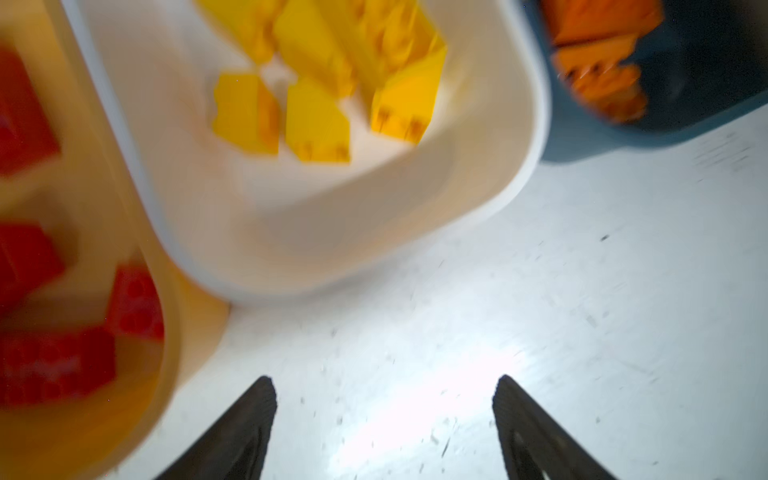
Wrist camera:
**Question:** Explaining to a person looking back at the camera: is the yellow brick located at x=316, y=122 on their right or left relative to the red lego located at x=134, y=312?
**Answer:** left

**Question:** Once the picture is given a quarter turn to the left, is the red lego located at x=134, y=312 positioned lower or higher than the yellow brick located at x=316, y=122?
**Answer:** lower

**Question:** If this photo were cropped to just its right half, would most of the white tray located at x=268, y=227 survive the crop?
**Answer:** no

**Question:** If pixels are streamed from the bottom row upward, does the yellow brick located at x=316, y=122 arrive before the red lego located at x=134, y=312?
**Answer:** no

